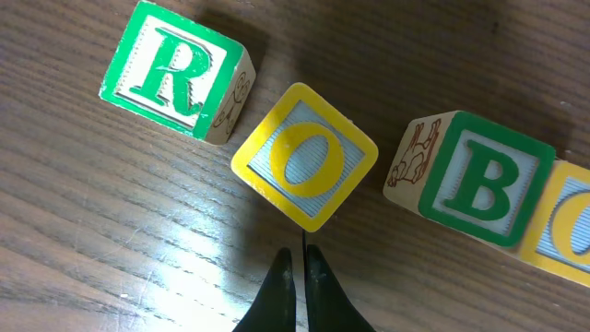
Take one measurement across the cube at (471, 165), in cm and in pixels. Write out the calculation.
True span ≈ 3.0 cm
Opposite edges: (447, 225), (489, 121)
Apparent span = √((489 - 447)² + (225 - 121)²) = 112 px
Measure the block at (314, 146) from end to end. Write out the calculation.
True span ≈ 2.9 cm
Opposite edges: (270, 201), (341, 114)
Apparent span = √((341 - 270)² + (201 - 114)²) = 112 px
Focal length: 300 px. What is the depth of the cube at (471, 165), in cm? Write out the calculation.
Distance from the camera = focal length × true span / apparent span = 300 × 3.0 / 112 = 8.0 cm
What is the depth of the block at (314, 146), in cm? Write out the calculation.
Distance from the camera = focal length × true span / apparent span = 300 × 2.9 / 112 = 7.8 cm
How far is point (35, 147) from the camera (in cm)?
10.7
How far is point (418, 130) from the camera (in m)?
0.098
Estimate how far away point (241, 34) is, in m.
0.106
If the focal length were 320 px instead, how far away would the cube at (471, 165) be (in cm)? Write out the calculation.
Distance from the camera = focal length × true span / apparent span = 320 × 3.0 / 112 = 8.6 cm
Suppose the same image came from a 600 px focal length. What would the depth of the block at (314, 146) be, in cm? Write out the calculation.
Distance from the camera = focal length × true span / apparent span = 600 × 2.9 / 112 = 15.5 cm
